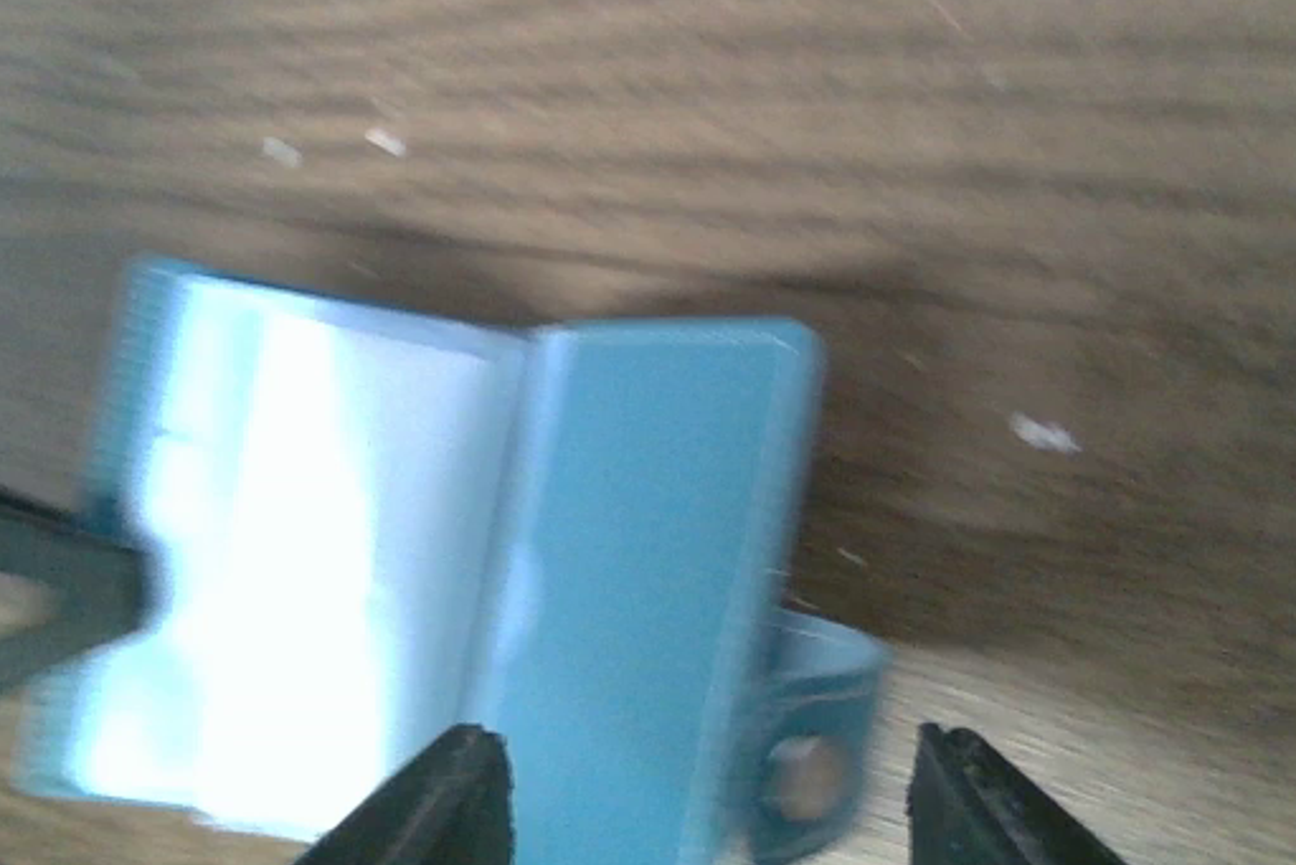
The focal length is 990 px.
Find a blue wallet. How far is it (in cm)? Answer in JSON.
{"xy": [414, 521], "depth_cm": 18.2}
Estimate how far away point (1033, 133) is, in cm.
17.1
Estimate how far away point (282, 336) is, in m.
0.179
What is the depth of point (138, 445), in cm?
18.3
